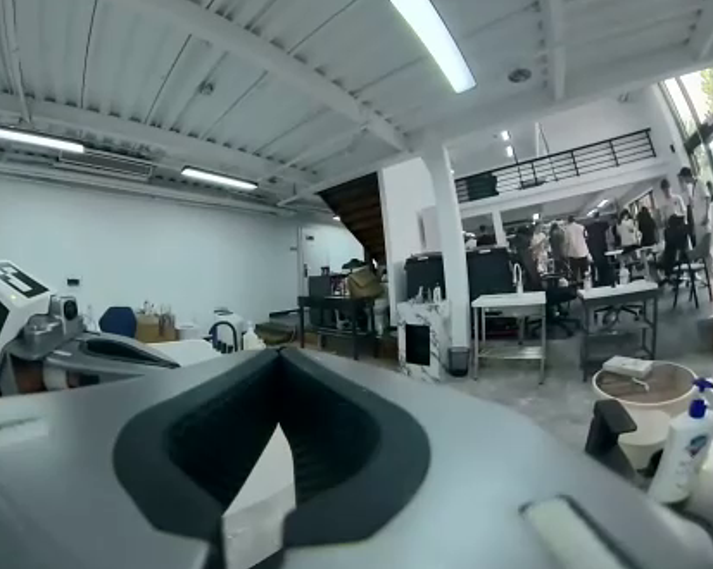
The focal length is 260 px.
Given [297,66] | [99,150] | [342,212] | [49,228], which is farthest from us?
[342,212]

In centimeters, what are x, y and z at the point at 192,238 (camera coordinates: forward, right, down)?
(388.3, -282.5, -71.7)

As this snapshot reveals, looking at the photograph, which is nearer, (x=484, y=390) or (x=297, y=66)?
(x=297, y=66)

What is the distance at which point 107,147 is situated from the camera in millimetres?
2056

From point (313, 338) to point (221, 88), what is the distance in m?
3.711

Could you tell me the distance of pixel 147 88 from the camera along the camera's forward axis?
1.390m

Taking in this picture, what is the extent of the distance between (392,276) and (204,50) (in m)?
3.322

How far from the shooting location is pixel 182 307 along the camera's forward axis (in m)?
3.752

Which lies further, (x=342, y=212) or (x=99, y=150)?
(x=342, y=212)

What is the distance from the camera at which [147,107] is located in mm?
1625

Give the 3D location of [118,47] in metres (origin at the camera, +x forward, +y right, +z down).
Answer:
(0.862, -1.662, -1.702)

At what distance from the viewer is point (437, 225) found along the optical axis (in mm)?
4430

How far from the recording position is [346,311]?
357.7cm

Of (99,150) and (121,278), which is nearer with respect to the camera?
(99,150)

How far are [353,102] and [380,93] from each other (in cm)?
30.1

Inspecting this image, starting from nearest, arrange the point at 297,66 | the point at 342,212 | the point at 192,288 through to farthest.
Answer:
the point at 297,66 → the point at 192,288 → the point at 342,212

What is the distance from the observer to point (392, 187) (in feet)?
12.541

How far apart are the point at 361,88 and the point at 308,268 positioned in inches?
140.66

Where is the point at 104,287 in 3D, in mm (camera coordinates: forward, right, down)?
(2749, -3633, 240)

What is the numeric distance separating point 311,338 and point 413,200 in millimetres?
2849

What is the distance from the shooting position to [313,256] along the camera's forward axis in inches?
206.52

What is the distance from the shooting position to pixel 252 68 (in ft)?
5.094

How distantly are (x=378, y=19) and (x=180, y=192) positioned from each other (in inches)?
148.64
